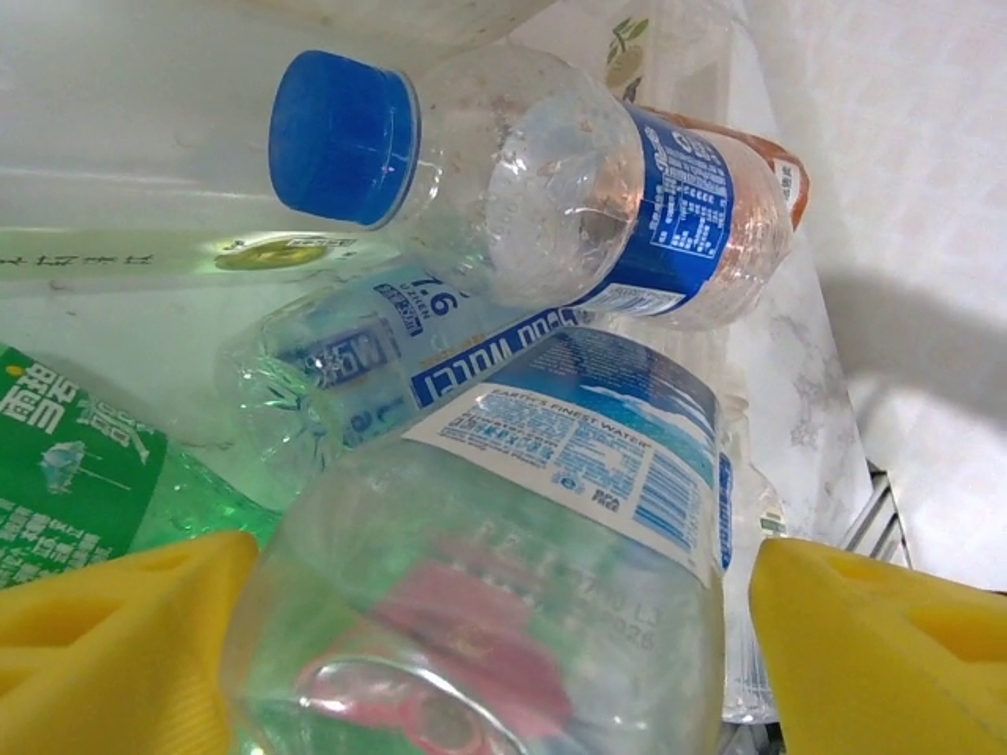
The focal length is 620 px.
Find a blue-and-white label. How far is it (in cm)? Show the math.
Location: (677, 244)
Edges: (642, 315), (687, 129)
Size in pixels = sqrt((687 - 642)**2 + (315 - 129)**2) = 191 px
True size ~ 5.0 cm
Distance = focal length * true size / size in pixels = 620 * 5.0 / 191 = 16.2 cm
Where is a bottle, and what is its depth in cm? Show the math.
Location: (540, 192)
Edges: (476, 293), (578, 72)
Size in pixels = sqrt((578 - 476)**2 + (293 - 72)**2) = 243 px
True size ~ 5.3 cm
Distance = focal length * true size / size in pixels = 620 * 5.3 / 243 = 13.5 cm
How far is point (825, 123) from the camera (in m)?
0.62
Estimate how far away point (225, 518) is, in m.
0.12
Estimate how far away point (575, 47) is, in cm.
35.1
